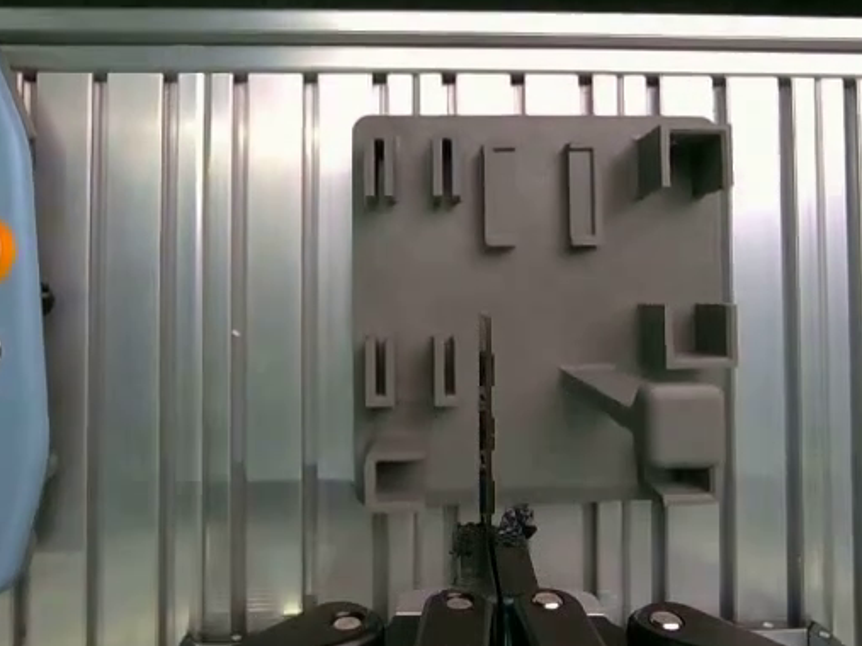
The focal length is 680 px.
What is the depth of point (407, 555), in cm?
37.9
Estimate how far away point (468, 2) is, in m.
1.205
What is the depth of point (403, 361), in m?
0.374
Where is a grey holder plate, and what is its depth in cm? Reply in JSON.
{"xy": [573, 228], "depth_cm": 36.9}
